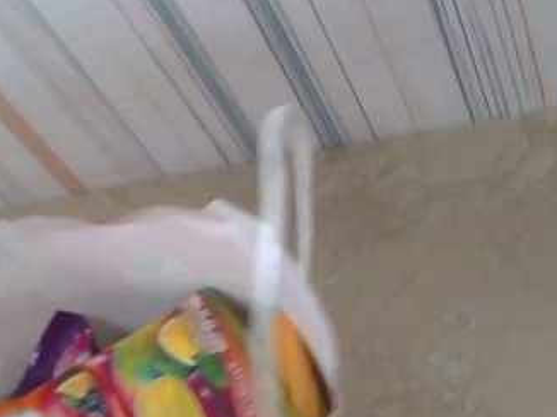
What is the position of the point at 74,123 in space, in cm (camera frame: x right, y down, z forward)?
(-22.7, -9.4, 73.5)

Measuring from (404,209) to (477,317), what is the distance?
124mm

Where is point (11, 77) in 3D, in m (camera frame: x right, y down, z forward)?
(-0.285, -0.140, 0.699)

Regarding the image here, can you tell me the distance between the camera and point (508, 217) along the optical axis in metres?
0.524

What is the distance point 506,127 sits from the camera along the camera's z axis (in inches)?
23.00

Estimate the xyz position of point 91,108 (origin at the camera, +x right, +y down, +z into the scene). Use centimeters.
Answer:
(-20.0, -10.7, 70.8)

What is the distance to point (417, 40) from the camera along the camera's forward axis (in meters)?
0.558

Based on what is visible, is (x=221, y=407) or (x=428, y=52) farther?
(x=428, y=52)

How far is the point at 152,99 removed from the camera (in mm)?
678

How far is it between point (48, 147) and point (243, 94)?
27.7 centimetres

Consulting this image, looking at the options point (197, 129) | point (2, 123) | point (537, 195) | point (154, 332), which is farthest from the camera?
point (2, 123)

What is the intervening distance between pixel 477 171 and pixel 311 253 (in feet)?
0.482

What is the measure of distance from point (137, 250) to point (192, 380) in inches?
2.73

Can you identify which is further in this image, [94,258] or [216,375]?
[94,258]

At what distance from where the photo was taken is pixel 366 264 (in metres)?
0.553

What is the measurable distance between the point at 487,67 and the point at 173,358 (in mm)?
375

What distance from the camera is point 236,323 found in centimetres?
31.6

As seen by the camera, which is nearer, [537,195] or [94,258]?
[94,258]

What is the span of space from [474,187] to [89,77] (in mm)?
380

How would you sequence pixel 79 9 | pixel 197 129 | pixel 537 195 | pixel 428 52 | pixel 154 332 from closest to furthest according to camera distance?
pixel 154 332
pixel 537 195
pixel 428 52
pixel 79 9
pixel 197 129

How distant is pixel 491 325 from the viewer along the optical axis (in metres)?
0.471

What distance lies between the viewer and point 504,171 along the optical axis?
55.4 cm

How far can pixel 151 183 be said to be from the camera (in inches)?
30.39
